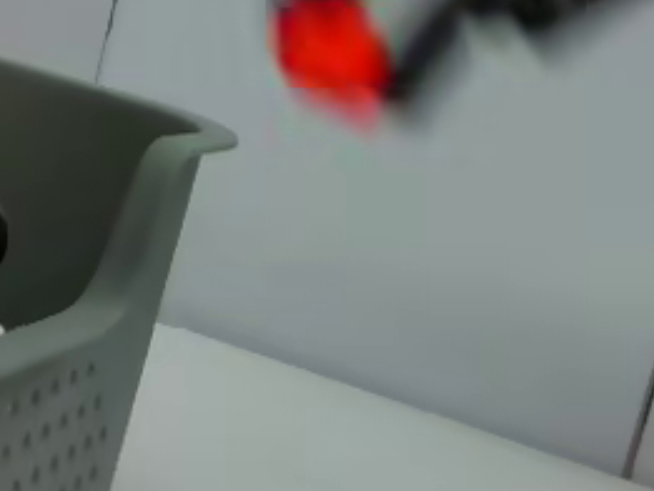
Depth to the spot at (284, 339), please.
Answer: About 37.9 inches
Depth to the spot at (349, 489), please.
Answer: About 29.3 inches
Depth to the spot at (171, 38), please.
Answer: About 38.1 inches
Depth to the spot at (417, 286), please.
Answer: About 36.8 inches
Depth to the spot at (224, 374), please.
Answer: About 34.9 inches
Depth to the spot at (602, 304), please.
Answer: About 35.5 inches
